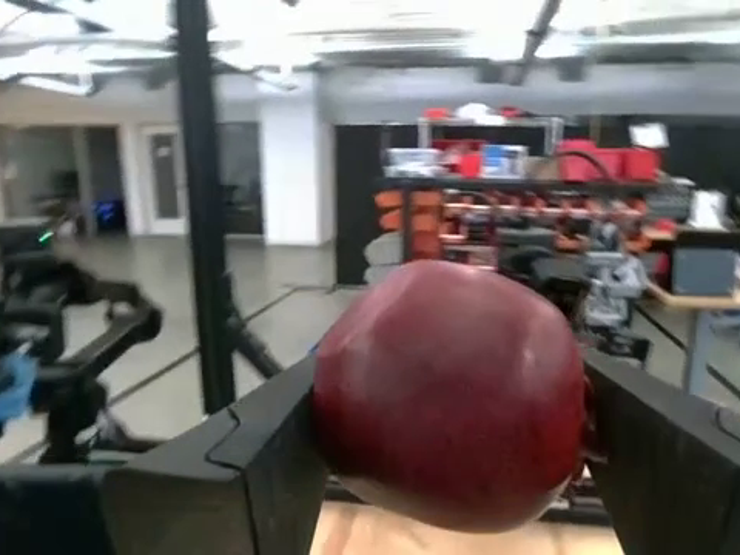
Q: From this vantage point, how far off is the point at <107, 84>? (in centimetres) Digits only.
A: 515.8
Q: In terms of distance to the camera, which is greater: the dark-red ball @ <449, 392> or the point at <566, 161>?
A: point at <566, 161>
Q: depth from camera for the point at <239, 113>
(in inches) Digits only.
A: 208.8
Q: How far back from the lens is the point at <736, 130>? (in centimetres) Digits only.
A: 405.3
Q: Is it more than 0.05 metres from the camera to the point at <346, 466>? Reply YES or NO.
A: YES
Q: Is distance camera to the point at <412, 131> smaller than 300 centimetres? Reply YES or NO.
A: NO
